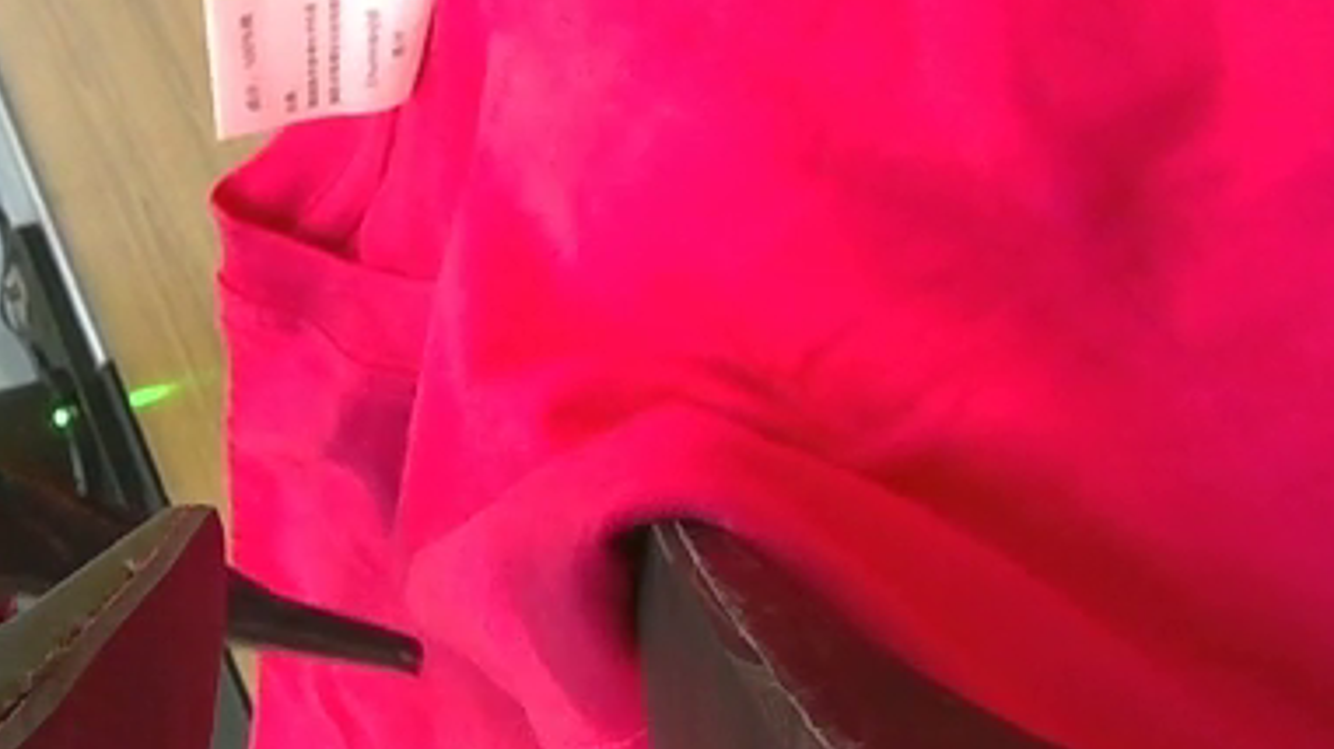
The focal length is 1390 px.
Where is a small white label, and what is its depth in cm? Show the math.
Pixel: (320, 47)
Edges: (213, 66), (425, 42)
Size in pixels = √((425 − 213)² + (66 − 42)²) = 213 px
Actual size ≈ 3.6 cm
Depth = focal length × actual size ÷ size in pixels = 1390 × 3.6 ÷ 213 = 23.5 cm
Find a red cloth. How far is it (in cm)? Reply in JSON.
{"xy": [982, 155], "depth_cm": 13.7}
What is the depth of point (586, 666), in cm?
16.2
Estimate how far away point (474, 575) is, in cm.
16.8
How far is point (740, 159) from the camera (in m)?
0.169
